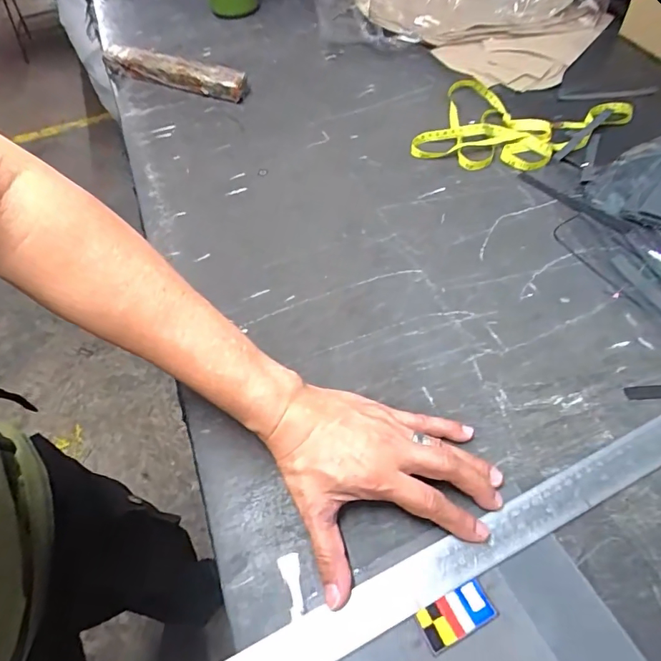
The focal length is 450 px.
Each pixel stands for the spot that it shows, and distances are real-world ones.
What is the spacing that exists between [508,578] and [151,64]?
0.843m

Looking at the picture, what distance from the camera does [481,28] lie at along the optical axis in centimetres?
78.4

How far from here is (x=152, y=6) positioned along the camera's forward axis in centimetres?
98.6

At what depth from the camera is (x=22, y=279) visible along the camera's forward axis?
28.3 centimetres

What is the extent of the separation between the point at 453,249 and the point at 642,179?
252 mm

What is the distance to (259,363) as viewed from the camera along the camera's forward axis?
1.100 ft

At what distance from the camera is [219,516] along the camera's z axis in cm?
34.0

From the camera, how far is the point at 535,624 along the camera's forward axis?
29.0cm

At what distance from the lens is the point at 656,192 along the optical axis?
505mm

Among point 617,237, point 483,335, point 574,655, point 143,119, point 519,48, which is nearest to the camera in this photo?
point 574,655

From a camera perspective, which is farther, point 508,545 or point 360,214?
point 360,214

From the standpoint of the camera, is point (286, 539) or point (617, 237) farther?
point (617, 237)

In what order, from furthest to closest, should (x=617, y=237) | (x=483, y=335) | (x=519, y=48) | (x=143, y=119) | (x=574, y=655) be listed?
(x=519, y=48) → (x=143, y=119) → (x=617, y=237) → (x=483, y=335) → (x=574, y=655)

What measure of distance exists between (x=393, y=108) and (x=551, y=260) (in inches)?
13.24

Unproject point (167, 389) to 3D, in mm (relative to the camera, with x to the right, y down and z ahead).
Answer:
(-510, 185, 1394)

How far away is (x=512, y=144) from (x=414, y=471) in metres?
0.458

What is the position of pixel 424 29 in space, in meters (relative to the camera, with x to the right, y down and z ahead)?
(0.168, -0.537, 0.796)

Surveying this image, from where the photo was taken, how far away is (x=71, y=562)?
506 mm

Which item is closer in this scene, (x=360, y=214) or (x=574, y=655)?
(x=574, y=655)

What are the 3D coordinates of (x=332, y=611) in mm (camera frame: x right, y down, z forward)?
(1, 190, 300)

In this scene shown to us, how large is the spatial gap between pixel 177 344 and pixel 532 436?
0.286 m

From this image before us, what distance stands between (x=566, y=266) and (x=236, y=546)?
412 mm

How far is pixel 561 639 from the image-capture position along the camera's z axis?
0.284m
